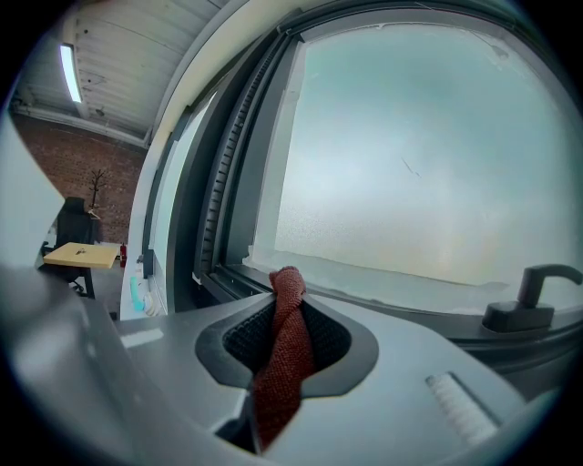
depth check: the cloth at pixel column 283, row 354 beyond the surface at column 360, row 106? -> No
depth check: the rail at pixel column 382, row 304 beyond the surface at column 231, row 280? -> No
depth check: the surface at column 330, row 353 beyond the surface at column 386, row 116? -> No
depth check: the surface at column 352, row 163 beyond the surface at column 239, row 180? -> No
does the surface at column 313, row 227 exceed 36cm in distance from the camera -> No
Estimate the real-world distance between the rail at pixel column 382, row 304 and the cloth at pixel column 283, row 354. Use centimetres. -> About 11.8cm
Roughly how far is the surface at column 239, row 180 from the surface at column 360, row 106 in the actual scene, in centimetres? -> About 22.5cm
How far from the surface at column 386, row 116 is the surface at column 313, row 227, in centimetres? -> About 19.1cm
